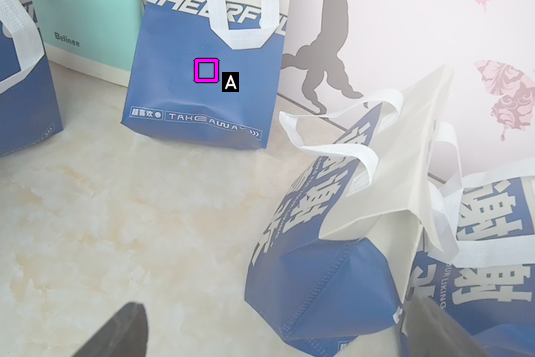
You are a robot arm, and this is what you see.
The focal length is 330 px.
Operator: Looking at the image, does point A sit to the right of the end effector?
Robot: No
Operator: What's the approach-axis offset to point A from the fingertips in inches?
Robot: Approximately 14.2 in
